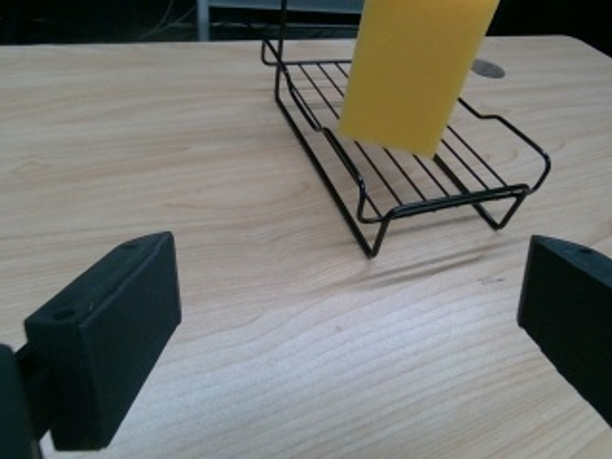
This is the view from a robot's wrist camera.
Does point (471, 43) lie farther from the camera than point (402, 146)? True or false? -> false
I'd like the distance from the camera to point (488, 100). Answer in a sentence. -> From the viewpoint of this photo, point (488, 100) is 17.4 inches away.
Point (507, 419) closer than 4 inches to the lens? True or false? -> false
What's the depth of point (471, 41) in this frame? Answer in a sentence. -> The distance from the camera to point (471, 41) is 9.0 inches.
